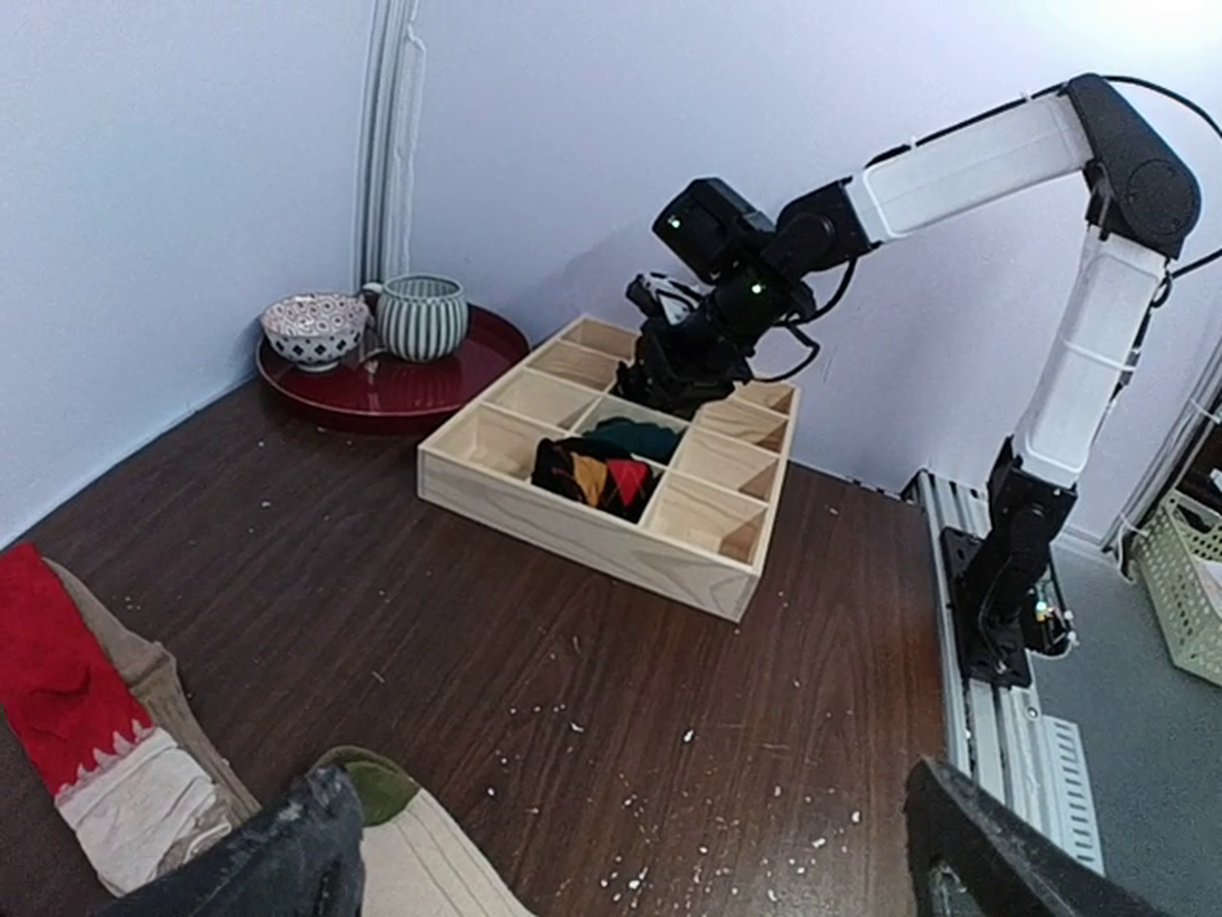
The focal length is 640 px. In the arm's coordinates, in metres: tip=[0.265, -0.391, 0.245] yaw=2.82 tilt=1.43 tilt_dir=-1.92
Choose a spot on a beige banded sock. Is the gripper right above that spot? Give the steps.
Beige banded sock: pixel (142, 660)
Where the gripper would land: below the picture
Gap right in the picture ≈ -0.253 m
Gap up in the picture ≈ 0.130 m
Picture right, in the arm's axes = (cos(yaw), sin(yaw)) = (cos(2.82), sin(2.82)) = (-0.949, 0.316)
Picture up, in the arm's axes = (-sin(yaw), cos(yaw)) = (-0.316, -0.949)
Move = gap right · picture right + gap up · picture up = -0.253 · (-0.949, 0.316) + 0.130 · (-0.316, -0.949) = (0.199, -0.203) m
Goal = tip + move = (0.265, -0.391) + (0.199, -0.203) = (0.464, -0.594) m
Length of the move = √(0.199² + (-0.203)²) = 0.284 m
Lined up (within 0.02 m)? 0.284 ≥ 0.02, so no
